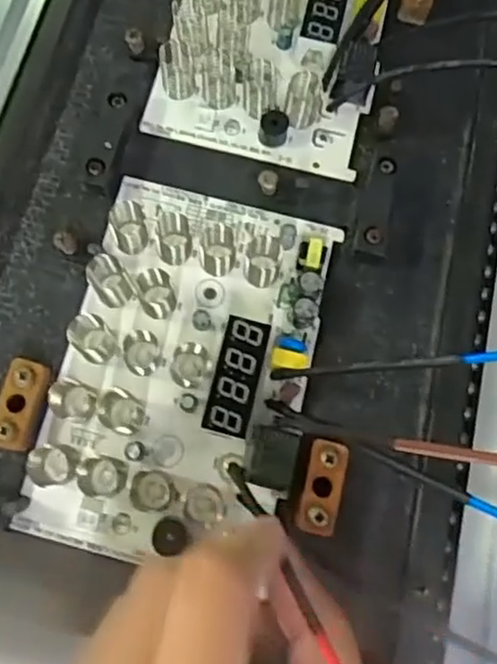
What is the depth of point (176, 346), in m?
0.230
